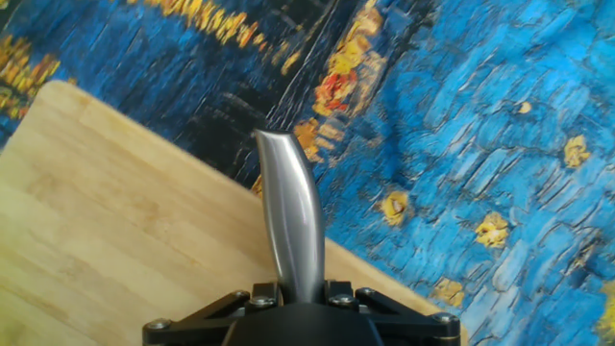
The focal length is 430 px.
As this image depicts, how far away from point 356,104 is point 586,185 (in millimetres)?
170

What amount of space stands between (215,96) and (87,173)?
0.10m

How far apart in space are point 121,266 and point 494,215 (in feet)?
0.85

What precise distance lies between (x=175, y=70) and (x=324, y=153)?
11.8 cm

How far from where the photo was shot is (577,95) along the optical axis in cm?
30.1

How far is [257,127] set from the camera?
0.30 m

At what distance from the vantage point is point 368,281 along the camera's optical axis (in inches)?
11.72

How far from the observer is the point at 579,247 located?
30.7 centimetres

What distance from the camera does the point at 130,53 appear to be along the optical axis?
0.30 m

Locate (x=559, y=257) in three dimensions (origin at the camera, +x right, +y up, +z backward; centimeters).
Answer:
(17.6, -6.2, -30.8)

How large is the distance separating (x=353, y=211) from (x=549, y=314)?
6.21 inches

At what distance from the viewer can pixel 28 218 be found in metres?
0.29

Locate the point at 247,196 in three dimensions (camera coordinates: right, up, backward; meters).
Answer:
(-0.043, -0.019, -0.295)

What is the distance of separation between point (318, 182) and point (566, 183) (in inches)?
6.76

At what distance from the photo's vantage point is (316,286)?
15.9cm

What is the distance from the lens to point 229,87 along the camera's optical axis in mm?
301

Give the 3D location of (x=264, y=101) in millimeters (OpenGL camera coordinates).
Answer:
(-32, 47, -302)

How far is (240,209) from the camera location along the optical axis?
0.29m
